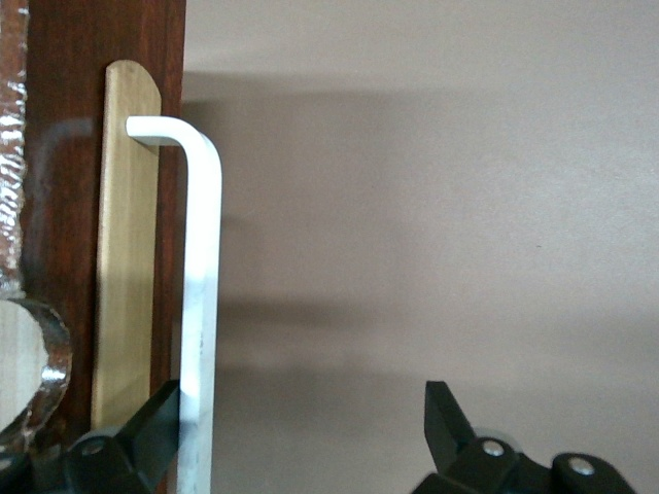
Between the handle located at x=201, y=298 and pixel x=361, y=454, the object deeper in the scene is pixel x=361, y=454.
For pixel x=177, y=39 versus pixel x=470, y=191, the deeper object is pixel x=470, y=191.
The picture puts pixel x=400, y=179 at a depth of 10.7 inches.
